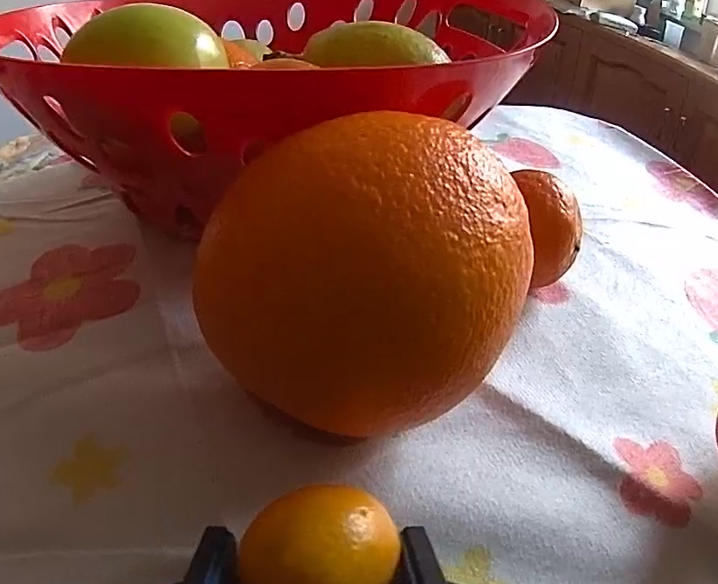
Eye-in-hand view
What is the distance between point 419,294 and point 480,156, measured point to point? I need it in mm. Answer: approx. 41mm
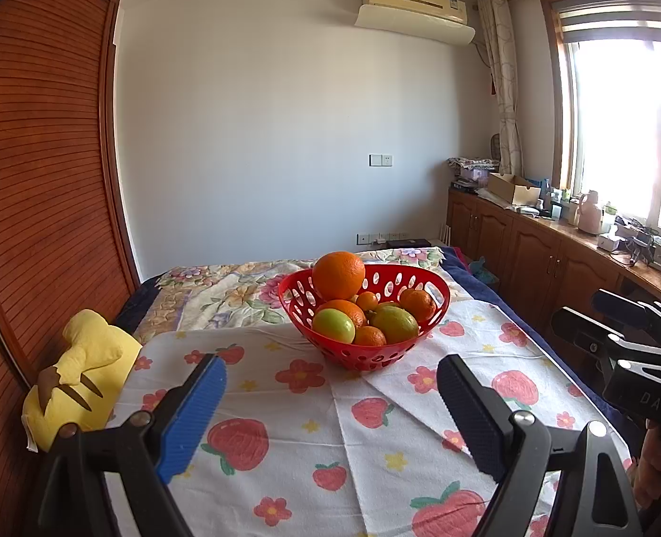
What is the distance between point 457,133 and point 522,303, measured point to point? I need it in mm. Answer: approx. 1383mm
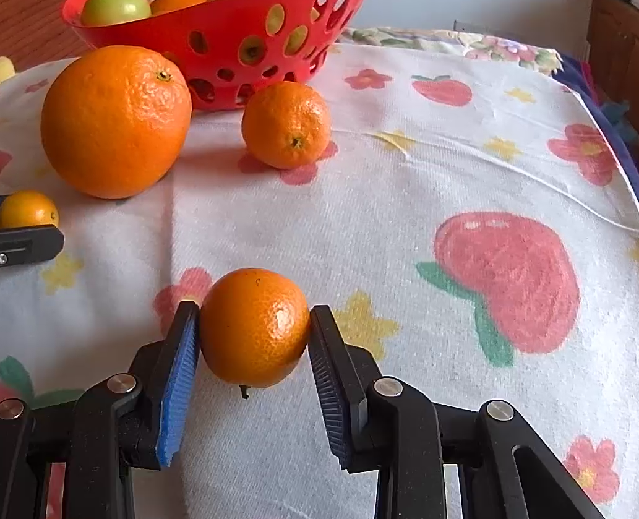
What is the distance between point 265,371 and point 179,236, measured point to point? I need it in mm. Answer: approx. 93mm
